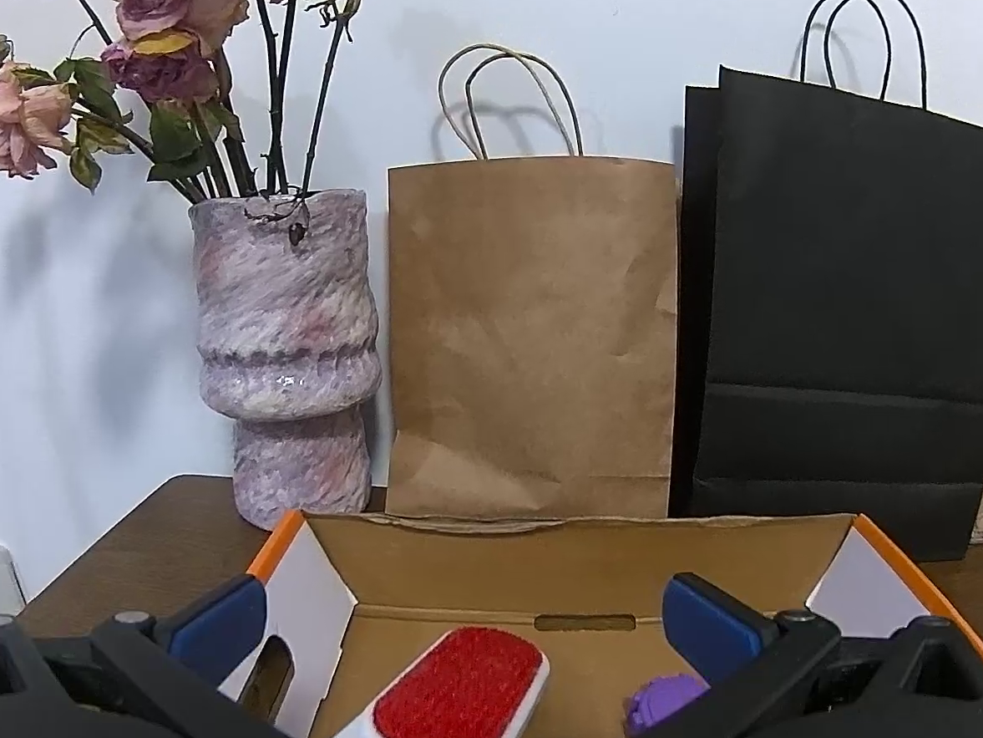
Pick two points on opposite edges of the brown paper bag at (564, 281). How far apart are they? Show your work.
True size ≈ 20.2 cm
Edges: (390, 280), (675, 282)
Size in the image = √((675 - 390)² + (282 - 280)²) = 285 px
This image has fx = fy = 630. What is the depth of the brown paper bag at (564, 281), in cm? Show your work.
Distance = focal length · true size / size in the image = 630 · 20.2 / 285 = 44.7 cm
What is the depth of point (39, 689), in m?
0.064
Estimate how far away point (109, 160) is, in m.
0.476
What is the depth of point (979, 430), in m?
0.341
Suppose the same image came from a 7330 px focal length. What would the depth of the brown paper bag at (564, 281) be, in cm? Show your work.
Distance = focal length · true size / size in the image = 7330 · 20.2 / 285 = 519.5 cm
